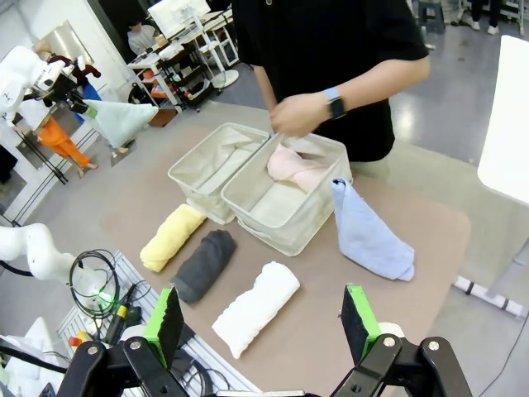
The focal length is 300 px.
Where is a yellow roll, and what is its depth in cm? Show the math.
Location: (183, 222)
Endpoints: (145, 265), (194, 208)
Size in pixels = sqrt((194 - 145)^2 + (265 - 208)^2) = 75 px
Actual size: about 22.0 cm
Distance from the camera = focal length * actual size / size in pixels = 300 * 22.0 / 75 = 88.0 cm
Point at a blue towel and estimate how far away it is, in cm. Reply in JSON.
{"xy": [366, 240], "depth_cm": 59.6}
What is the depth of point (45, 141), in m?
2.695
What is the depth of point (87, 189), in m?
3.119
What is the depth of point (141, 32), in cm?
323.8
